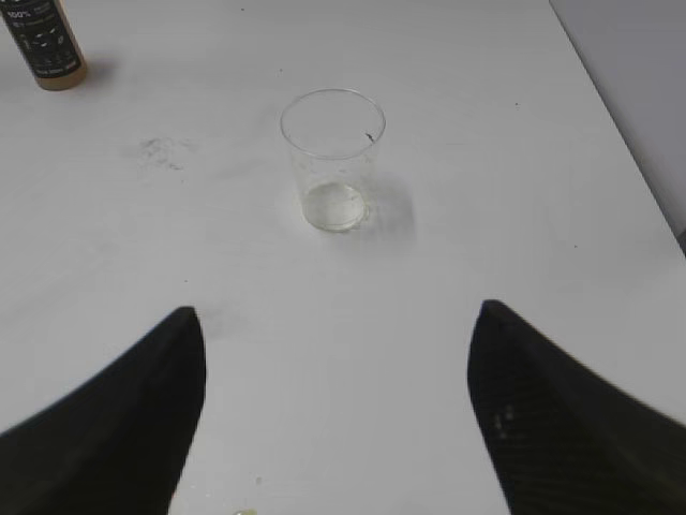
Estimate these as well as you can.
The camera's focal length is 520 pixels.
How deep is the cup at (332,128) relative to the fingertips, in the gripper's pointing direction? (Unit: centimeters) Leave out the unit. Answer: 31
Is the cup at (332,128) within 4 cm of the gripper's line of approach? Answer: Yes.
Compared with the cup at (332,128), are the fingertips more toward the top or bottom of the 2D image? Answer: Bottom.
